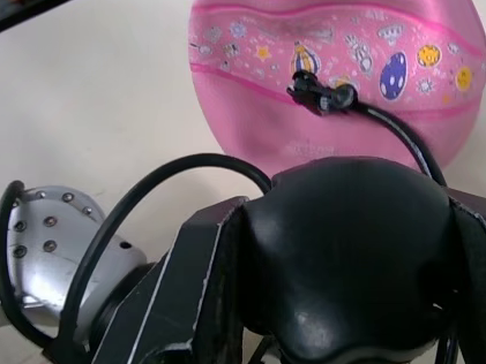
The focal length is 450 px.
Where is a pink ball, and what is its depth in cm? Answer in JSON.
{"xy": [352, 4], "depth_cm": 23.4}
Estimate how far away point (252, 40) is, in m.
0.264
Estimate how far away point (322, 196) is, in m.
0.085
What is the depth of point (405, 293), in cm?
7.5
